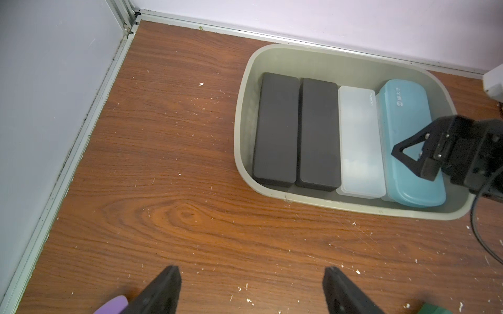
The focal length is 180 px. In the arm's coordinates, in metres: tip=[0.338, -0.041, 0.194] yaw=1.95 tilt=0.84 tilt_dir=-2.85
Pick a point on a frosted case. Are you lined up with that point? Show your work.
Frosted case: pixel (358, 141)
Spot straight below the gripper: (239, 247)
Offset right in the image ≈ 0.199 m
Offset up in the image ≈ 0.156 m
Image right, in the arm's axes = (cos(yaw), sin(yaw)) = (cos(1.95), sin(1.95)) = (-0.370, 0.929)
Image up, in the arm's axes = (-sin(yaw), cos(yaw)) = (-0.929, -0.370)
Move = offset right × image right + offset up × image up = 0.199 × (-0.370, 0.929) + 0.156 × (-0.929, -0.370) = (-0.219, 0.127) m
New position = tip + move = (0.338, -0.041) + (-0.219, 0.127) = (0.119, 0.086) m
Distance to move = √((-0.219)² + 0.127²) = 0.253 m
Lined up (within 0.02 m)? 0.253 ≥ 0.02, so no
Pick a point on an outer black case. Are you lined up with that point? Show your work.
Outer black case: pixel (274, 127)
Spot straight below the gripper: (239, 247)
Offset right in the image ≈ 0.054 m
Offset up in the image ≈ 0.176 m
Image right, in the arm's axes = (cos(yaw), sin(yaw)) = (cos(1.95), sin(1.95)) = (-0.370, 0.929)
Image up, in the arm's axes = (-sin(yaw), cos(yaw)) = (-0.929, -0.370)
Move = offset right × image right + offset up × image up = 0.054 × (-0.370, 0.929) + 0.176 × (-0.929, -0.370) = (-0.183, -0.015) m
New position = tip + move = (0.338, -0.041) + (-0.183, -0.015) = (0.155, -0.056) m
Distance to move = √((-0.183)² + (-0.015)²) = 0.184 m
Lined up (within 0.02 m)? 0.184 ≥ 0.02, so no
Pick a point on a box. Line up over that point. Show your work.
Box: pixel (326, 58)
Spot straight below the gripper: (239, 247)
Offset right in the image ≈ 0.150 m
Offset up in the image ≈ 0.298 m
Image right, in the arm's axes = (cos(yaw), sin(yaw)) = (cos(1.95), sin(1.95)) = (-0.370, 0.929)
Image up, in the arm's axes = (-sin(yaw), cos(yaw)) = (-0.929, -0.370)
Move = offset right × image right + offset up × image up = 0.150 × (-0.370, 0.929) + 0.298 × (-0.929, -0.370) = (-0.332, 0.029) m
New position = tip + move = (0.338, -0.041) + (-0.332, 0.029) = (0.006, -0.012) m
Distance to move = √((-0.332)² + 0.029²) = 0.333 m
Already lined up (within 0.02 m)? 0.333 ≥ 0.02, so no
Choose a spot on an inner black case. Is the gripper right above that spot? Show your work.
Inner black case: pixel (318, 133)
Spot straight below the gripper: (239, 247)
Offset right in the image ≈ 0.129 m
Offset up in the image ≈ 0.168 m
Image right, in the arm's axes = (cos(yaw), sin(yaw)) = (cos(1.95), sin(1.95)) = (-0.370, 0.929)
Image up, in the arm's axes = (-sin(yaw), cos(yaw)) = (-0.929, -0.370)
Move = offset right × image right + offset up × image up = 0.129 × (-0.370, 0.929) + 0.168 × (-0.929, -0.370) = (-0.204, 0.058) m
New position = tip + move = (0.338, -0.041) + (-0.204, 0.058) = (0.134, 0.017) m
Distance to move = √((-0.204)² + 0.058²) = 0.212 m
Lined up (within 0.02 m)? 0.212 ≥ 0.02, so no
